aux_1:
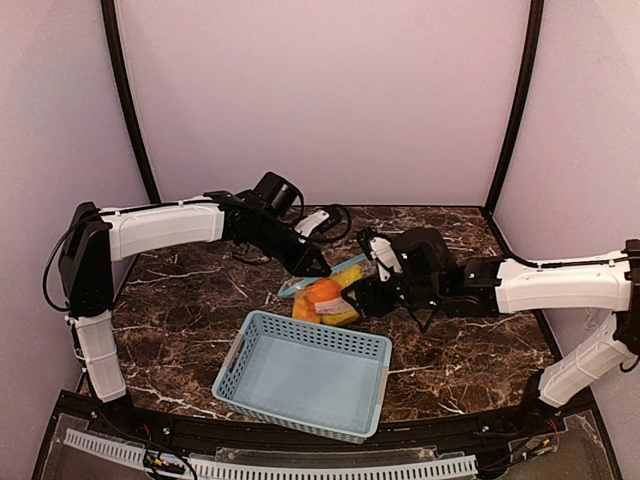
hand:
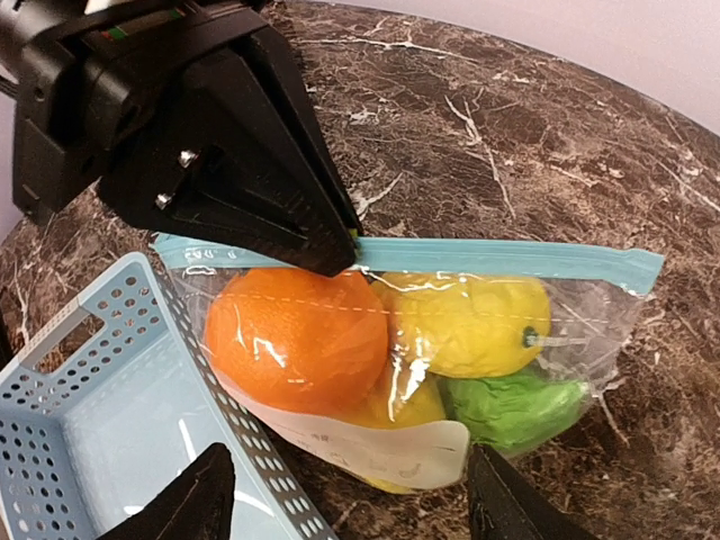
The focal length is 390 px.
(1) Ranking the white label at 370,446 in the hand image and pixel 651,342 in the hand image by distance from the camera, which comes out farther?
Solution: Pixel 651,342 in the hand image.
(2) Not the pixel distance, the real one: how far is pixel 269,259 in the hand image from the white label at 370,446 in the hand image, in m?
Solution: Around 0.078m.
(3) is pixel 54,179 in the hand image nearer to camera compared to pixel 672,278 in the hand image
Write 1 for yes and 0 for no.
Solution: 1
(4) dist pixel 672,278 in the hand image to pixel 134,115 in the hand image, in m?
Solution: Around 0.358m.
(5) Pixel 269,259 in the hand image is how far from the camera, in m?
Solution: Around 0.134m.
